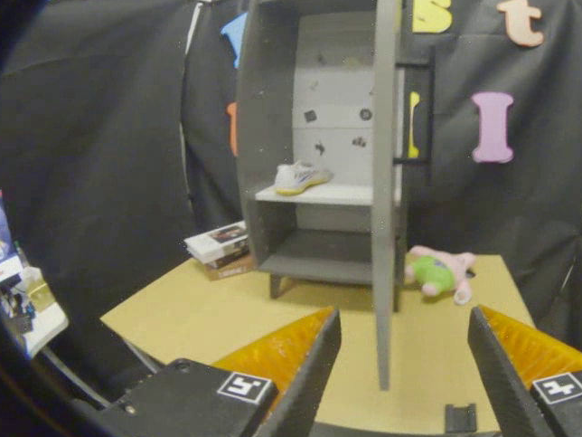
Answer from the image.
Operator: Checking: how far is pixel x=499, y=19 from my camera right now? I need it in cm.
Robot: Approximately 66.0 centimeters.
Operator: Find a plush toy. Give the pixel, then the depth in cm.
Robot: x=440, y=272, 71.0 centimeters
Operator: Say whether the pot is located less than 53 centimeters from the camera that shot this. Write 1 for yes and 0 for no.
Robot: Not in frame.
